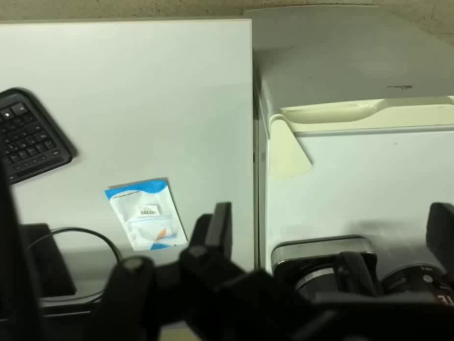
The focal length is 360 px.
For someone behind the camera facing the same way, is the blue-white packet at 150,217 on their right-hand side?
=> no
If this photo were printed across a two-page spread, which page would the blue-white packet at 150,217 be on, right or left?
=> left
